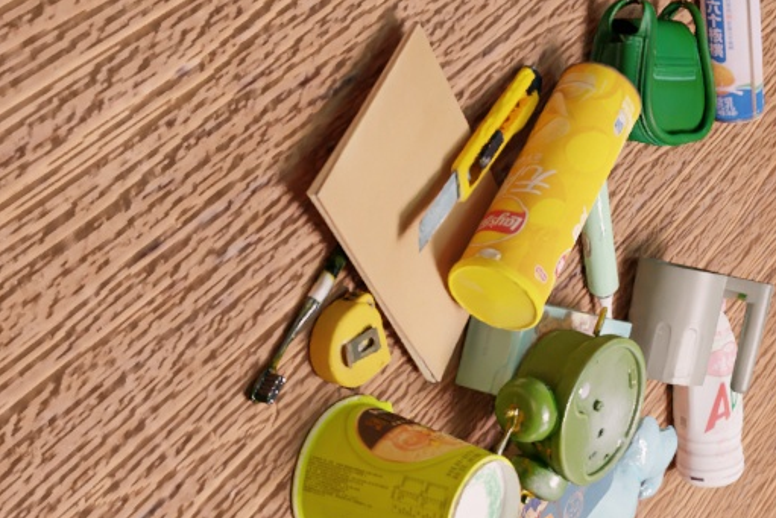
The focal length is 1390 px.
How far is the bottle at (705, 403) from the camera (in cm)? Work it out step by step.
Opposite edges: (719, 312), (722, 487)
Physical size across the line of sight ≈ 17.0 cm
Size in the image = √((722 − 719)² + (487 − 312)²) = 175 px
Distance = focal length × physical size / size in the image = 1390 × 17.0 / 175 = 135.0 cm
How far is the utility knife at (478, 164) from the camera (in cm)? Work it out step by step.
Opposite edges: (540, 75), (418, 236)
Physical size across the line of sight ≈ 14.3 cm
Size in the image = √((540 − 418)² + (236 − 75)²) = 202 px
Distance = focal length × physical size / size in the image = 1390 × 14.3 / 202 = 98.4 cm
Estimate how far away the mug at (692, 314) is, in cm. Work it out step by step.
Opposite edges: (629, 311), (761, 340)
Physical size across the line of sight ≈ 12.1 cm
Size in the image = √((761 − 629)² + (340 − 311)²) = 135 px
Distance = focal length × physical size / size in the image = 1390 × 12.1 / 135 = 124.6 cm
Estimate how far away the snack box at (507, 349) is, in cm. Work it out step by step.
Opposite edges: (458, 362), (631, 330)
Physical size across the line of sight ≈ 14.0 cm
Size in the image = √((631 − 458)² + (362 − 330)²) = 176 px
Distance = focal length × physical size / size in the image = 1390 × 14.0 / 176 = 110.6 cm
